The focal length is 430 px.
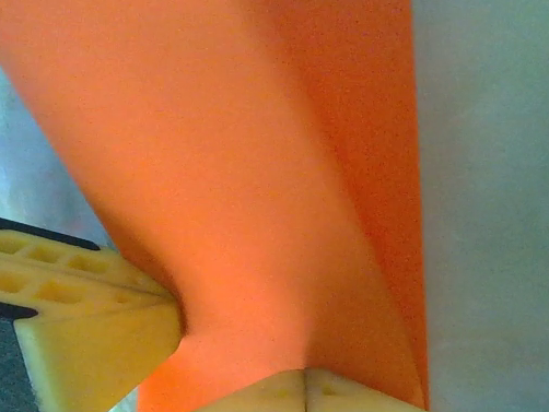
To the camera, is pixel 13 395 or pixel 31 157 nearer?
pixel 13 395

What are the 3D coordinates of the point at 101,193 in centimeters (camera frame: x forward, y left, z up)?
(13.7, 5.4, 0.4)

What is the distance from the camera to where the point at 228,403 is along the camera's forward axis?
74 millimetres

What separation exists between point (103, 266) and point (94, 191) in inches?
1.02

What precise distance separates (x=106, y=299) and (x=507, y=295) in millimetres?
92

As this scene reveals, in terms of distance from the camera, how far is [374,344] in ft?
0.253

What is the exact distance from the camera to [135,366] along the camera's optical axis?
0.111 meters

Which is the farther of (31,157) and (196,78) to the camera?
(31,157)

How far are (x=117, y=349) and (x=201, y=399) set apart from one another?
0.032 meters

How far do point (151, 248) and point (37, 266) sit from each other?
0.096 ft

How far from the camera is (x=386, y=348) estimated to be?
7.6 centimetres

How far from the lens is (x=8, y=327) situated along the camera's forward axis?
0.091 metres

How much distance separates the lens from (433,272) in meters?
0.068

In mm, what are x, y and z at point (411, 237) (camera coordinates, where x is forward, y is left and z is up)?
(69, -23, -5)

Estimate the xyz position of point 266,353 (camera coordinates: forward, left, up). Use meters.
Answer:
(0.099, 0.002, -0.035)

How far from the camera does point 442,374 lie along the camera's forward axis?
0.232 ft

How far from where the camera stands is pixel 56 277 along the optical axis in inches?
4.43

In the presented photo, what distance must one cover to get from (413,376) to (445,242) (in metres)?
0.026

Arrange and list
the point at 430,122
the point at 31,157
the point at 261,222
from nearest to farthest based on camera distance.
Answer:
1. the point at 430,122
2. the point at 261,222
3. the point at 31,157

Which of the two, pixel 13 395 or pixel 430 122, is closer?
pixel 430 122

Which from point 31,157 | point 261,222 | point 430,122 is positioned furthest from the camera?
point 31,157

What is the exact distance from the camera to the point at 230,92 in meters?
0.086

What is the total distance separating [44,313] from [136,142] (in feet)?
0.155
